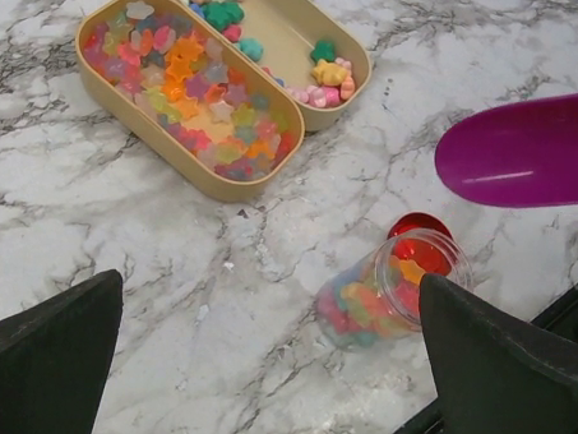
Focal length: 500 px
**Where along the depth axis is pixel (289, 272), counting from the camera? Reply in plain English.**
The camera sees pixel (289, 272) at a depth of 40.8 cm.

**Estimate depth: the candies at (193, 100). Reply in plain English. (Use "can't see it" if it's out of view.)**
Judging by eye, the candies at (193, 100) are 42.4 cm from the camera.

**Where in the image do you see the fuller tan tray, and how far from the camera (in cm)? (Use "can't see it" if it's out of view.)**
(203, 185), 39.0 cm

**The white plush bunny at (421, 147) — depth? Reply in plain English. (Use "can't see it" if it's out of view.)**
can't see it

